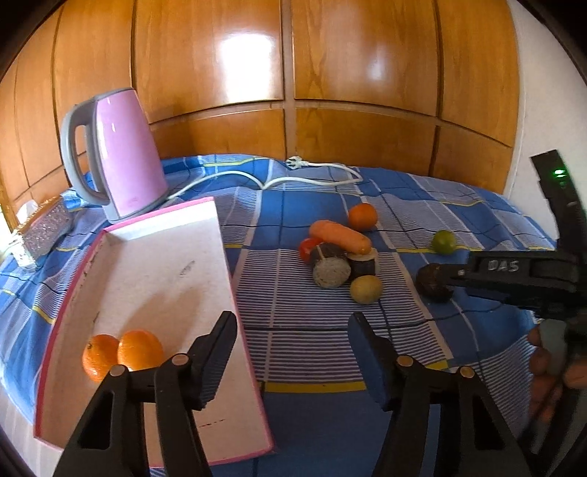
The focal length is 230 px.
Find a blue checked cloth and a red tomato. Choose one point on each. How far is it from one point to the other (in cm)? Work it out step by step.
Blue checked cloth: pixel (294, 321), depth ≈ 17.0 cm
Red tomato: pixel (310, 242), depth ≈ 22.6 cm
Gap across the image ≈ 6.7 cm
Depth gap = 22.6 - 17.0 = 5.6 cm
Distance = sqrt(gap across the image^2 + depth gap^2) = sqrt(6.7^2 + 5.6^2) = 8.7 cm
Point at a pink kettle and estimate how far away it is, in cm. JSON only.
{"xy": [123, 158], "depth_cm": 26.8}
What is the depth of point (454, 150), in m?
0.458
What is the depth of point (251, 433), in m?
0.099
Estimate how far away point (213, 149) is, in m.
0.474
